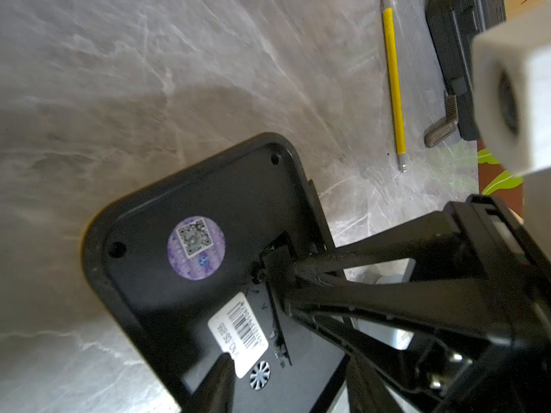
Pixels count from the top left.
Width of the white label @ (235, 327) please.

19 mm

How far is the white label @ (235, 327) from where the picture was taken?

111 mm

